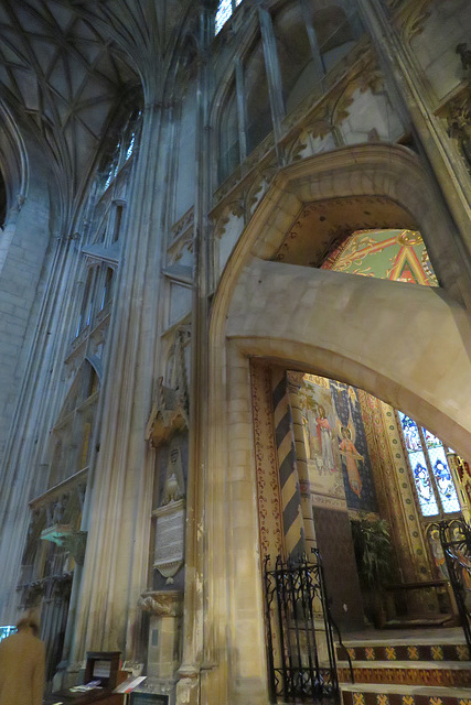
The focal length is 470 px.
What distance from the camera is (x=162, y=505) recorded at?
230 inches

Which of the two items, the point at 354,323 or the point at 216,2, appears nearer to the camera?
the point at 354,323

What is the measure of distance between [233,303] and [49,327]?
7940 millimetres

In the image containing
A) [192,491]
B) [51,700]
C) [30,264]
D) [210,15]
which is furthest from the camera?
[30,264]

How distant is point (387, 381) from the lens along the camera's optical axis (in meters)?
4.16

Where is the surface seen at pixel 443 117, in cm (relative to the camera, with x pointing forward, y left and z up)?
(441, -196, 221)

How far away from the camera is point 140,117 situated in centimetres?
1345

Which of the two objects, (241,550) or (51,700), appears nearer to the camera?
(51,700)

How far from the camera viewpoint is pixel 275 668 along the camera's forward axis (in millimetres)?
4414

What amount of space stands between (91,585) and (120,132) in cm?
1391

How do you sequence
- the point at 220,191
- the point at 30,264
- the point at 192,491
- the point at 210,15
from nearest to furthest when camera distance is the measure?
the point at 192,491, the point at 220,191, the point at 210,15, the point at 30,264

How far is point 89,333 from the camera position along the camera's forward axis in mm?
10445

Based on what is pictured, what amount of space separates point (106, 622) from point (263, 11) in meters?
9.89

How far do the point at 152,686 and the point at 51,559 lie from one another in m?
4.50

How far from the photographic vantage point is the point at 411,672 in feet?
12.8

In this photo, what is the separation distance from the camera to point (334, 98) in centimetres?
591

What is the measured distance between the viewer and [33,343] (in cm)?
1248

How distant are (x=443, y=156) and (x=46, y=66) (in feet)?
49.3

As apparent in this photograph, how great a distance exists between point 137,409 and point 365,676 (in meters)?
4.35

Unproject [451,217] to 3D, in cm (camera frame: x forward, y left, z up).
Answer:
(396, -182, 114)

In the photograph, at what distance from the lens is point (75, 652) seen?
18.1 ft

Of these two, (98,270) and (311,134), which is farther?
(98,270)

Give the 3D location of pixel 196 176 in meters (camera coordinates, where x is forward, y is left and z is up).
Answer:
(8.22, 0.68, 3.08)
